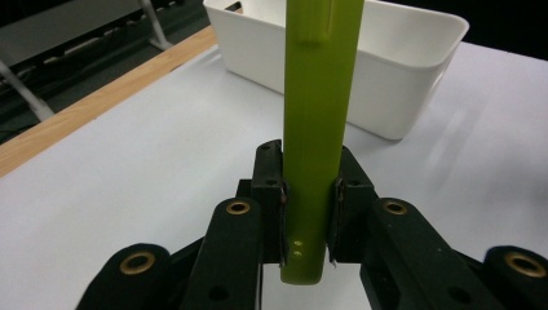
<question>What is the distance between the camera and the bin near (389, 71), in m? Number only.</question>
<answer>0.231</answer>
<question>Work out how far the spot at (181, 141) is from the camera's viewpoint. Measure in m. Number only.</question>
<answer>0.321</answer>
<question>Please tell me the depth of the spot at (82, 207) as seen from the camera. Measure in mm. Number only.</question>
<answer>275</answer>
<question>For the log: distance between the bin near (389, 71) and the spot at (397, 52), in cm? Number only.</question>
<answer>10.9</answer>
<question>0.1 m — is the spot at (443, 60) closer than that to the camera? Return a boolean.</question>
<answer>False</answer>
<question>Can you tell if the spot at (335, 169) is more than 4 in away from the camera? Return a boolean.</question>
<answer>False</answer>
